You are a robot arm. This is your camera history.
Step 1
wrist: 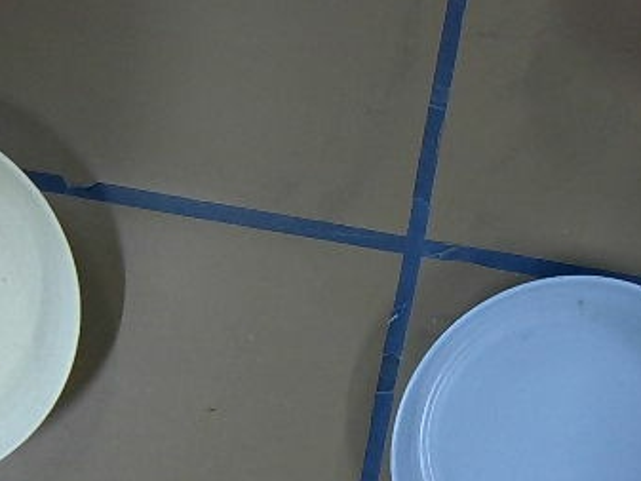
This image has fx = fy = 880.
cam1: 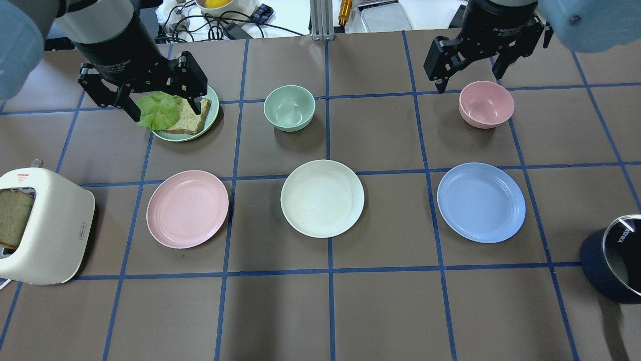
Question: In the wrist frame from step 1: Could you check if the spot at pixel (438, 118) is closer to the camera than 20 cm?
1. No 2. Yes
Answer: 1

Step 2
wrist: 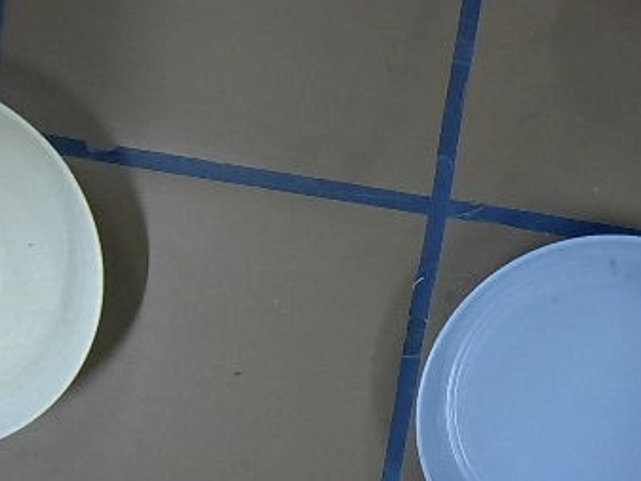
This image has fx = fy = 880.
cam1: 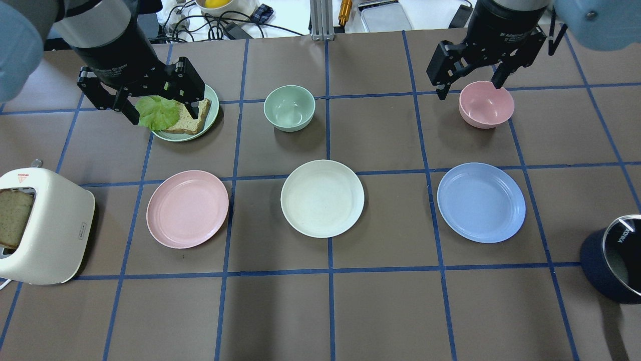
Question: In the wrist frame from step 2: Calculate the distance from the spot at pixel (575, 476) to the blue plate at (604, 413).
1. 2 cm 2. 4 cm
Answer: 2

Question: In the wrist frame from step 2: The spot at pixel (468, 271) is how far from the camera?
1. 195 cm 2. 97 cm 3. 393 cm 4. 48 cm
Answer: 4

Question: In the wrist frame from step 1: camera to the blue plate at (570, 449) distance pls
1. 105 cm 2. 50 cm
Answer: 2

